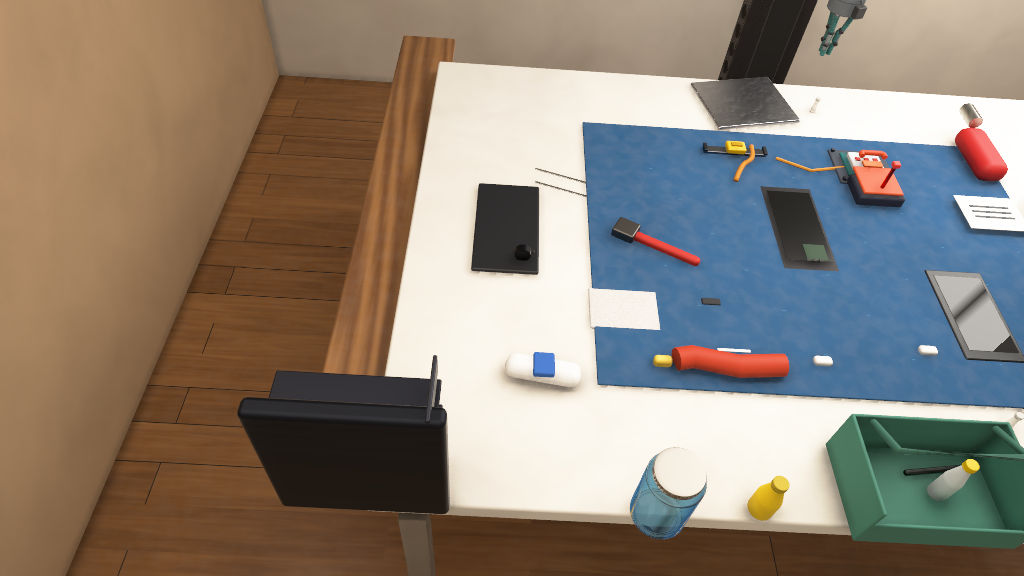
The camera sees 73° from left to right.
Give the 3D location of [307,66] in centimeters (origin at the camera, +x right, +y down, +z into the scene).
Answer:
(-105.3, -114.0, 355.6)

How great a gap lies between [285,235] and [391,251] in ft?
3.760

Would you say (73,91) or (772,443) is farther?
(73,91)

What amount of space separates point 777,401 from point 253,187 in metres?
2.387

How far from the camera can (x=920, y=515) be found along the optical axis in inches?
57.21

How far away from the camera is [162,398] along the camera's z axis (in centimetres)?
237.4

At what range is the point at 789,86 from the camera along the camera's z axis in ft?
8.103

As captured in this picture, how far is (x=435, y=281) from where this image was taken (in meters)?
1.801

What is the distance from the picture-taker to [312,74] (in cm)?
359.2

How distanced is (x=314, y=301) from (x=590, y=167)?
1.227 m

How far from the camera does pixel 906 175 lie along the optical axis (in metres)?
2.175

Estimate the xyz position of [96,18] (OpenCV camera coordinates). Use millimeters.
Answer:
(-1192, -773, 1982)

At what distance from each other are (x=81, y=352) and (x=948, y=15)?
3.819m

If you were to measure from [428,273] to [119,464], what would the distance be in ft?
4.156

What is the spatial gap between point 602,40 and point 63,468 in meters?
2.828

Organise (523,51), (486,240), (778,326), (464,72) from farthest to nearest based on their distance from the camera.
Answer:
(523,51) > (464,72) > (486,240) > (778,326)

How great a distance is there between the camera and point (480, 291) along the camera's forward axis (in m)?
1.788

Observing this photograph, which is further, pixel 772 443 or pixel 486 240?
pixel 486 240

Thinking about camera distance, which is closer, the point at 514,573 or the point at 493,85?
the point at 514,573

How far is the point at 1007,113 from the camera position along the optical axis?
8.003ft

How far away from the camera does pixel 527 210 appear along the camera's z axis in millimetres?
1971

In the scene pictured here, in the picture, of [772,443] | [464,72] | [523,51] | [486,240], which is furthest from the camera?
[523,51]

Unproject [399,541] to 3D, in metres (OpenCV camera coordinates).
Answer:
(-0.344, 0.775, 2.111)
